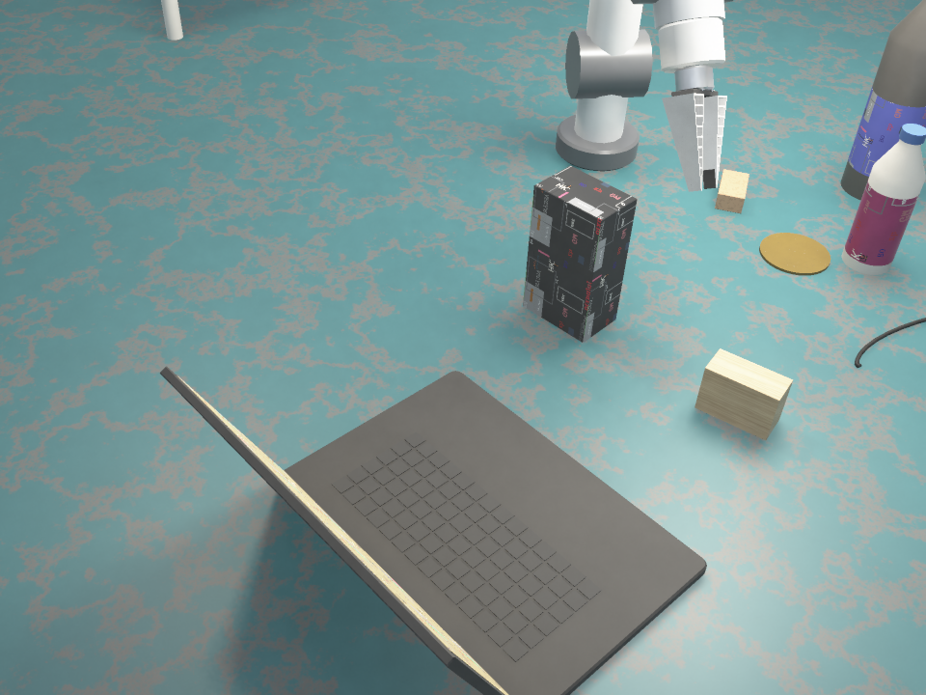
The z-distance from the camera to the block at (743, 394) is 105.2 cm.
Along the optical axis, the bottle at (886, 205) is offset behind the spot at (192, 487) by 24.6 cm.
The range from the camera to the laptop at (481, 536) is 94.2 cm.
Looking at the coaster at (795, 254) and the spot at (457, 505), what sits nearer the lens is the spot at (457, 505).
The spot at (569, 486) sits 99.4 cm from the camera.
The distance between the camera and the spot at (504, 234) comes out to 134.8 cm.
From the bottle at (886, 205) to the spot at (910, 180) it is 4.0 cm.
